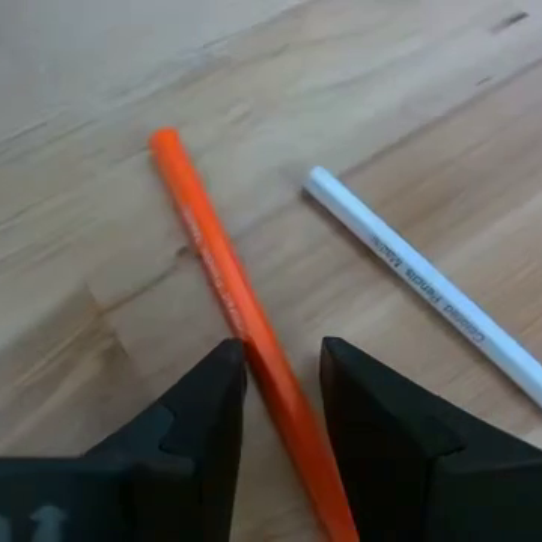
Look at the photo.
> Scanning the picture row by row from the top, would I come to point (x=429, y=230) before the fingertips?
yes
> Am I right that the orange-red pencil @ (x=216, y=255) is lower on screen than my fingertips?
no
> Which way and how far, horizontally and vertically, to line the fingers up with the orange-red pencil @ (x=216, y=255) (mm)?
left by 14, up by 20
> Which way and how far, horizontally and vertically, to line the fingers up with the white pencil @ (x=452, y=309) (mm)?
right by 44, up by 7
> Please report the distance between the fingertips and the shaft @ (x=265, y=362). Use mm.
3
